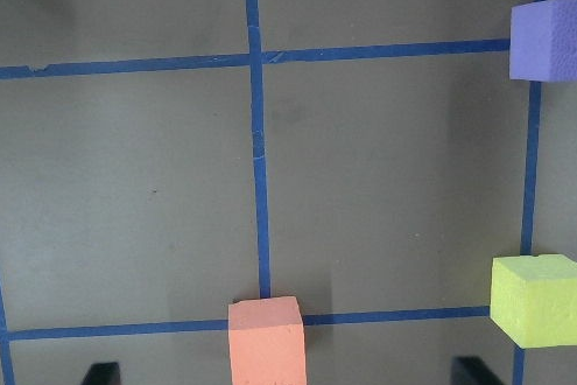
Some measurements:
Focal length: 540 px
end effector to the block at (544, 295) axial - 0.26m.
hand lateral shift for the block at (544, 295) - Right: 0.23m.
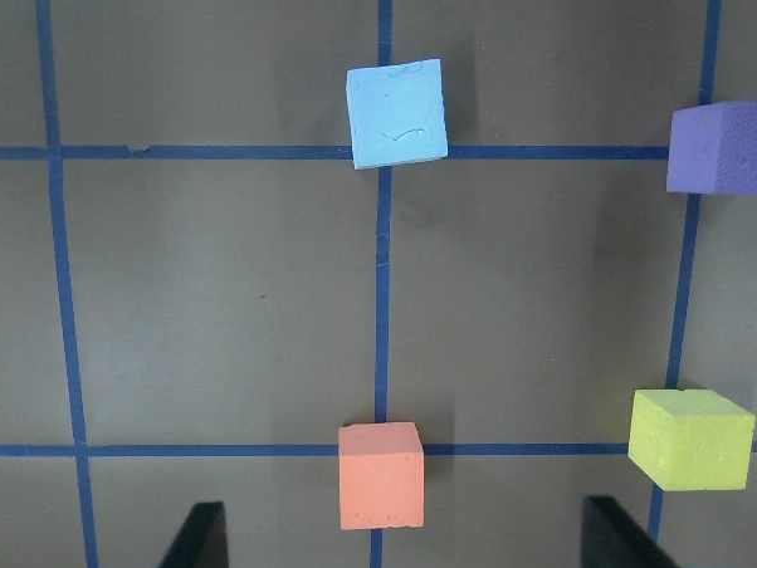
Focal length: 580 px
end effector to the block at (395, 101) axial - 0.22m.
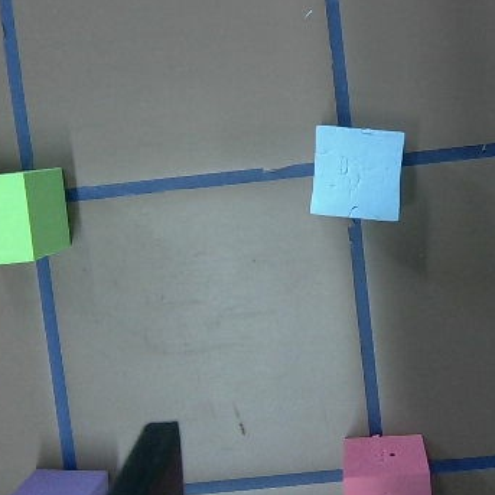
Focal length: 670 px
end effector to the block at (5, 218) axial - 0.29m.
